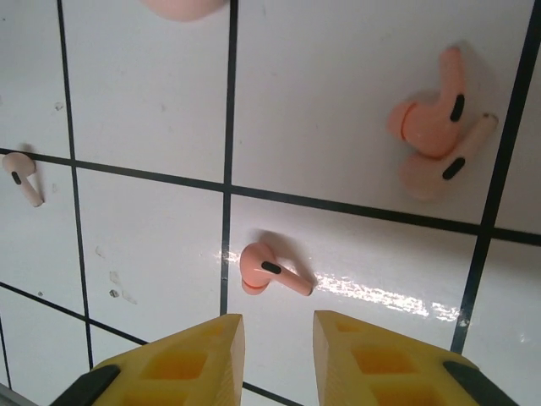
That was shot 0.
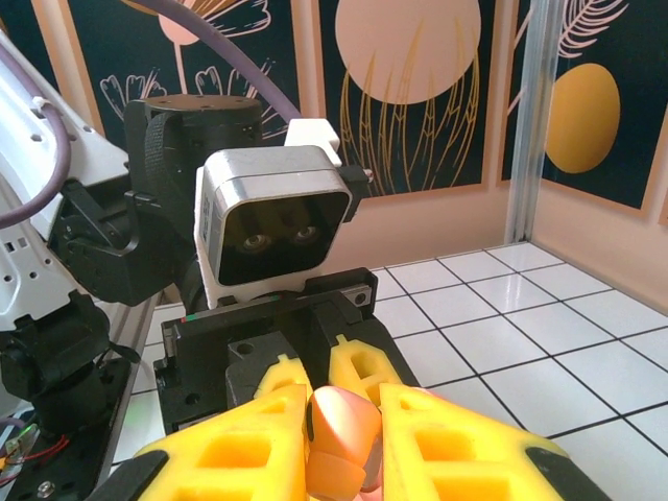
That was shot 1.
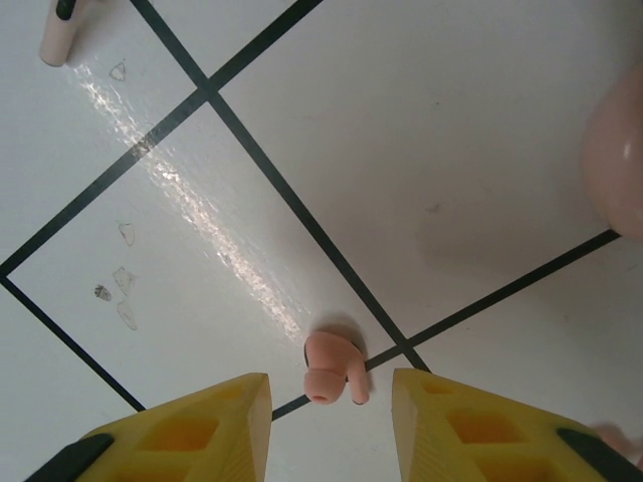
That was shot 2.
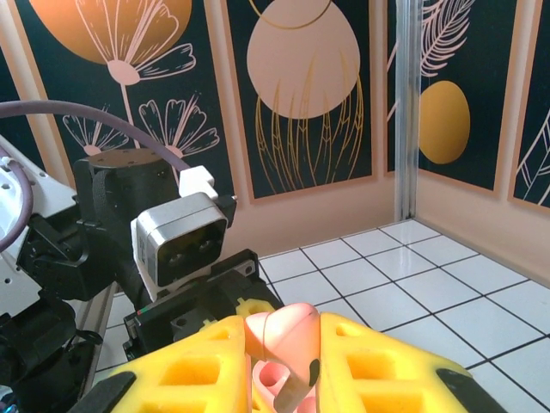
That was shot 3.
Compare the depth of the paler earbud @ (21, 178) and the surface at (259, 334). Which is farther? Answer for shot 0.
paler earbud @ (21, 178)
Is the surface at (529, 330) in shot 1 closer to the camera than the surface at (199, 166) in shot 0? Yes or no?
no
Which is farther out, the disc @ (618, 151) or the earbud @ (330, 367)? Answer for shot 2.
earbud
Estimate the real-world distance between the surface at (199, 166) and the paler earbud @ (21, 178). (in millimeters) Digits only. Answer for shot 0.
116
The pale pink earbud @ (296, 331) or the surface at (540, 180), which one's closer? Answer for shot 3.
pale pink earbud @ (296, 331)
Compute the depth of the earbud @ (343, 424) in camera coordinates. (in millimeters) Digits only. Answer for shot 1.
82
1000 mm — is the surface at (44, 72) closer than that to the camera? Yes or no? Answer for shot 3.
yes
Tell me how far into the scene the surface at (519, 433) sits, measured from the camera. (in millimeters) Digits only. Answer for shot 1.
66
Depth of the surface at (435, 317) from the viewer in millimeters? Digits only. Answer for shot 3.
511
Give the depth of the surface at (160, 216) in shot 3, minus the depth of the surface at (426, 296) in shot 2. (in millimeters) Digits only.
41
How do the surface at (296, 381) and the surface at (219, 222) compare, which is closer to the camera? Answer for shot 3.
surface at (296, 381)
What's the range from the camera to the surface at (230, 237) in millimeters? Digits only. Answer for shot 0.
153
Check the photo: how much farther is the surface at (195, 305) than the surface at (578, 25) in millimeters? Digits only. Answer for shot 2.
38
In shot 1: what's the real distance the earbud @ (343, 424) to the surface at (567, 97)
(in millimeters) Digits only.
814
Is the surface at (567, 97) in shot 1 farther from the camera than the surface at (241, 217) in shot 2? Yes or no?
yes
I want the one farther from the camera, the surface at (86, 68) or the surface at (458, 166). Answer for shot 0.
surface at (86, 68)
